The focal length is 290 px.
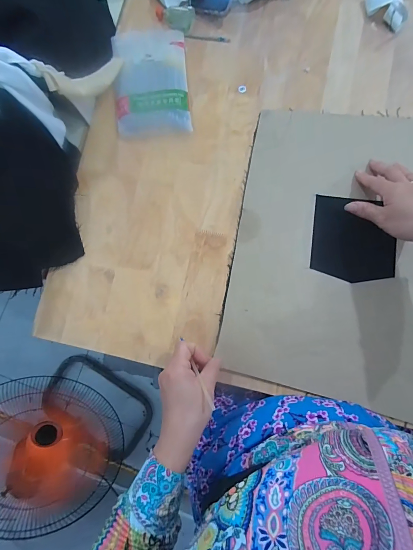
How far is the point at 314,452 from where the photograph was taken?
0.248m

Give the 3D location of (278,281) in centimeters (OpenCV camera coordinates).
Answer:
(10.1, 0.9, 40.7)

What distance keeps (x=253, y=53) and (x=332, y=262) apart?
35.8 centimetres

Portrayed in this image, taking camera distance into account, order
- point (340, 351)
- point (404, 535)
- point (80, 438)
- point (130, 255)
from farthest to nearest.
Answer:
point (80, 438) → point (130, 255) → point (340, 351) → point (404, 535)

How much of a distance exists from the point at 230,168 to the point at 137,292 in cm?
23.5

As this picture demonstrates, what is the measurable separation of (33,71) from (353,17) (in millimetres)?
492

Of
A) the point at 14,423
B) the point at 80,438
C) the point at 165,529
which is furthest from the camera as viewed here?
the point at 14,423

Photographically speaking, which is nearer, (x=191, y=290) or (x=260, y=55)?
(x=191, y=290)

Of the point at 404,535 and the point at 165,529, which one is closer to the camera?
the point at 404,535

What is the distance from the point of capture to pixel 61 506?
30.59 inches

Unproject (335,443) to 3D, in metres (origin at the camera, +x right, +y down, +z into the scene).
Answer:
(0.111, 0.146, 0.249)

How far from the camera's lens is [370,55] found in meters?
0.462

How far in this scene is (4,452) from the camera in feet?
3.077

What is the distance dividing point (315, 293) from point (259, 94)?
322 millimetres

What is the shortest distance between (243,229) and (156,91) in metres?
0.254

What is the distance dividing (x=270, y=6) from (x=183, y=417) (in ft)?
2.067

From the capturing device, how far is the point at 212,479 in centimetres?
35.9

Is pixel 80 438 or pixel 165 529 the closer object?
pixel 165 529

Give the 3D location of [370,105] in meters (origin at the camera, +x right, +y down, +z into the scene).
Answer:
(0.250, -0.259, 0.448)

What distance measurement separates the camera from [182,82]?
18.20 inches

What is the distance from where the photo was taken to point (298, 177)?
440 millimetres

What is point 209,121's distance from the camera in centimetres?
45.9

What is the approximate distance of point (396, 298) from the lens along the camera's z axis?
40.3 centimetres
